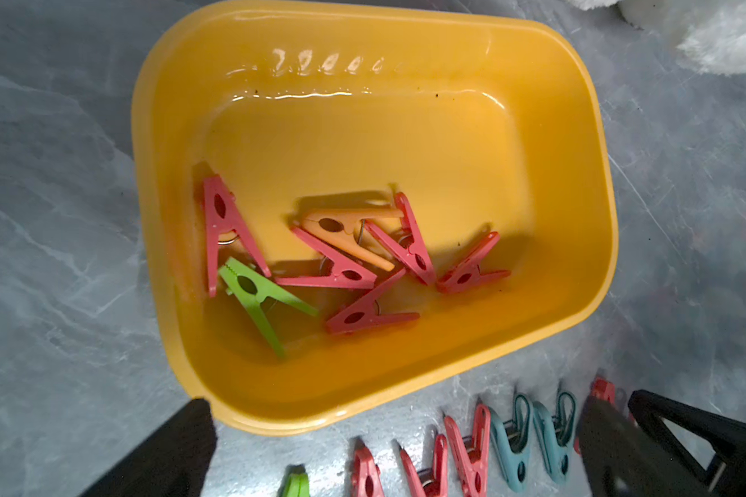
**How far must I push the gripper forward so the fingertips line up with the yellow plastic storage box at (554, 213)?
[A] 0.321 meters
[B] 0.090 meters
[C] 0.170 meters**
C

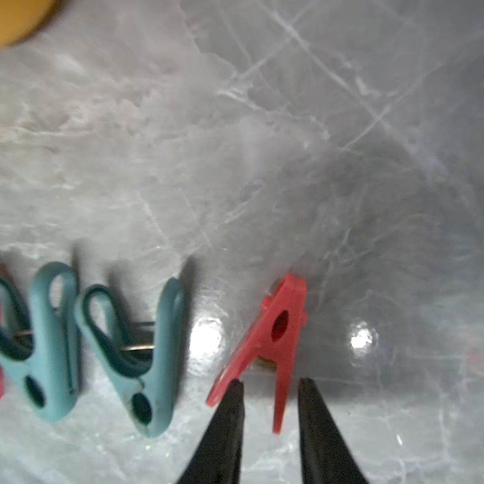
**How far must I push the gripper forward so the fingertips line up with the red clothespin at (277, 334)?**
0.010 meters

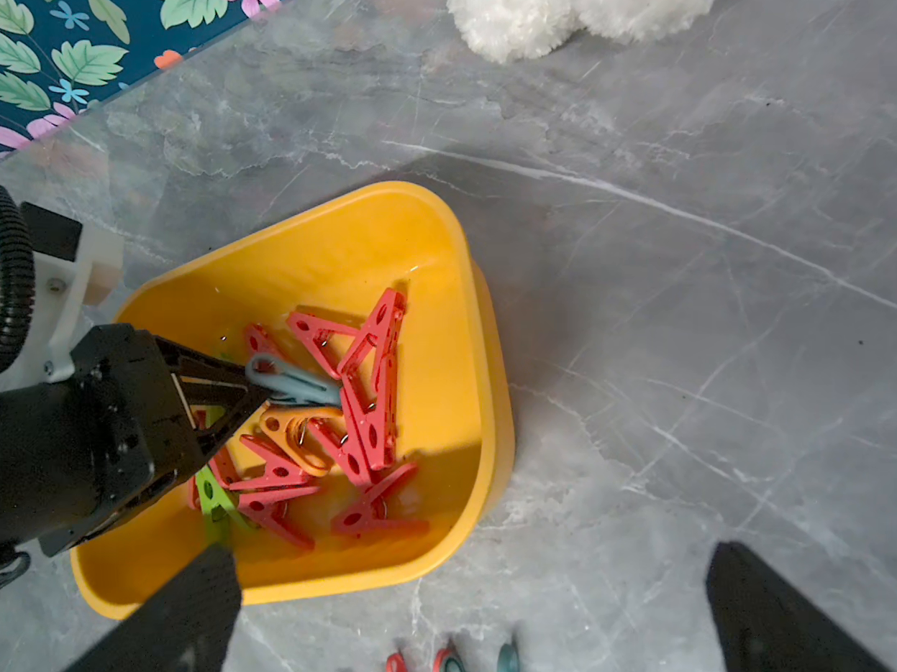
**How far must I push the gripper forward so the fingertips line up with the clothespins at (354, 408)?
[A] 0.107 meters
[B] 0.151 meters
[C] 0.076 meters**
B

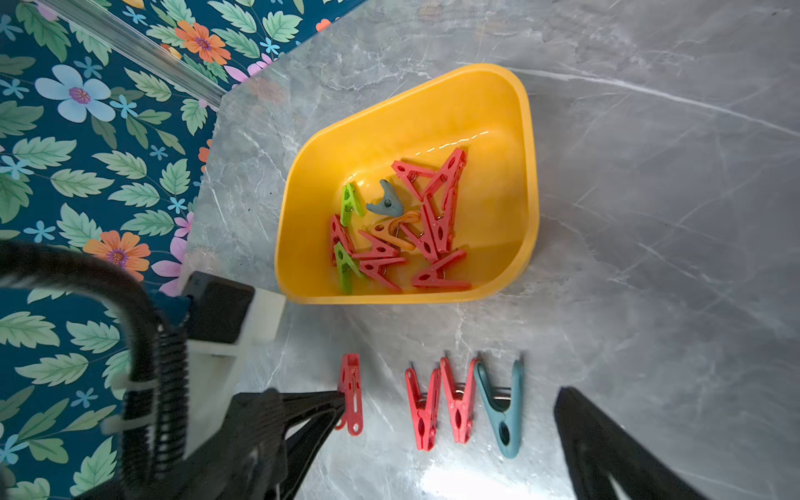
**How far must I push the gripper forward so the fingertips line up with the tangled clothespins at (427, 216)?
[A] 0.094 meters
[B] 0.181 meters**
B

